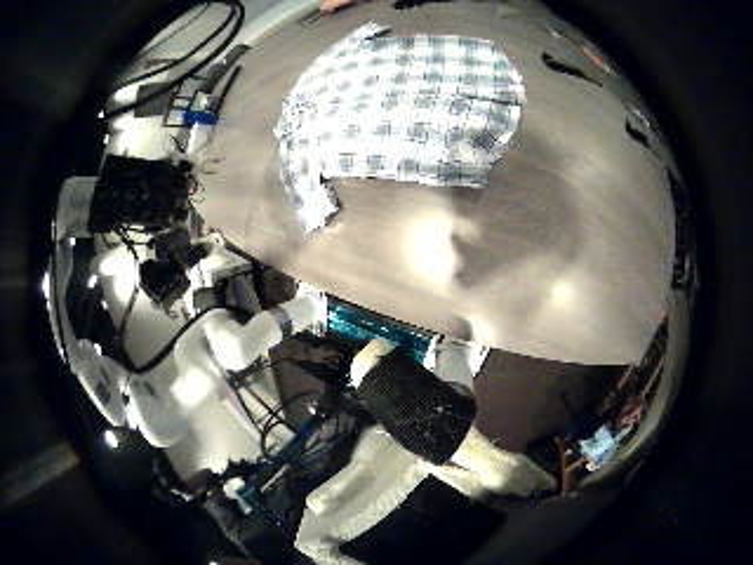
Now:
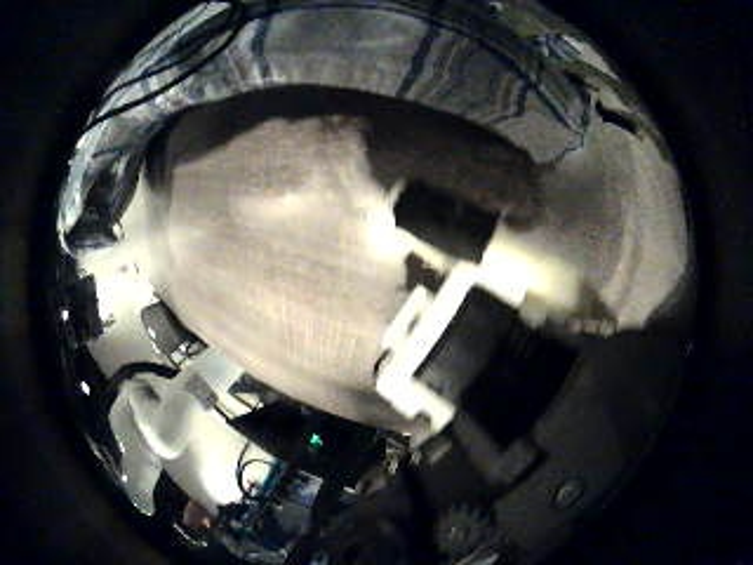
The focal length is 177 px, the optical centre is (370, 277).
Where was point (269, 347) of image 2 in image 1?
[370, 265]
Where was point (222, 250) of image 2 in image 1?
[362, 218]
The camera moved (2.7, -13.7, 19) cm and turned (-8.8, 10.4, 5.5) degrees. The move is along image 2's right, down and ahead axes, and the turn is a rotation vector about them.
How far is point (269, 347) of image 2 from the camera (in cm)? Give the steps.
Same point in image 1: (370, 265)
Lens distortion: too large to triangulate
Estimated depth: about 14.4 cm
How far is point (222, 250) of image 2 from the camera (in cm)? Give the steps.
Same point in image 1: (362, 218)
Lens distortion: too large to triangulate
Estimated depth: about 11.1 cm
